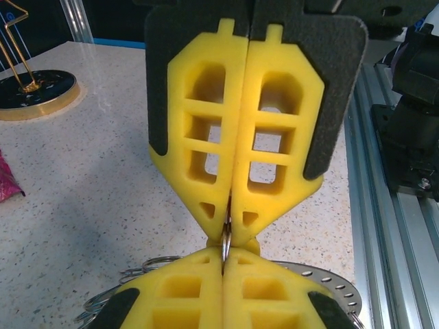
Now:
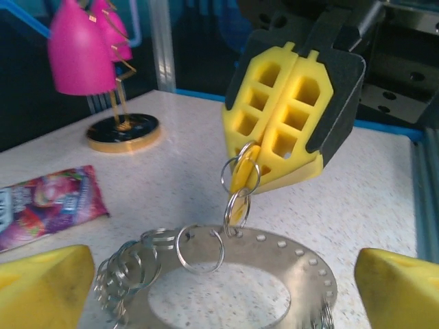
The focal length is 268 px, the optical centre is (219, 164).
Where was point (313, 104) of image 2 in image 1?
moved
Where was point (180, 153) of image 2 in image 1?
[105, 111]
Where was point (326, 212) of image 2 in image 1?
hidden
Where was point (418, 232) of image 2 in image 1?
[350, 161]
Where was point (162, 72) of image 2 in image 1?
[73, 19]
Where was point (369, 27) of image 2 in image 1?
out of view
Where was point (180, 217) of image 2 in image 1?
[111, 182]
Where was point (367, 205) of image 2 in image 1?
hidden
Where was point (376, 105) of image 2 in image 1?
moved
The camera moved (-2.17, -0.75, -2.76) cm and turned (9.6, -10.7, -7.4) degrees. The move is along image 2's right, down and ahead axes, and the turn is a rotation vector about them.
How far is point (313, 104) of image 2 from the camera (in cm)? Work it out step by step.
In image 1: it moved, so can't triangulate
Depth ≈ 11.6 cm
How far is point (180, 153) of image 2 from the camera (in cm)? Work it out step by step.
In image 1: (105, 111)
Lens distortion: small
With the camera's turn undone = (105, 111) rotated by (-9.6, 10.7, 7.4) degrees = (166, 148)
Parallax in x = 166 − 180 = -14 px
Pixels from centre = 166 − 219 = -53 px
Depth = (focal length × move right − pixels from centre × move ahead) / parallax = (268 × (-2.17) − (-53) × (-2.76)) / (-14) = (-581.56 − 146.28) / (-14) = -727.84 / (-14) = 52.0 cm
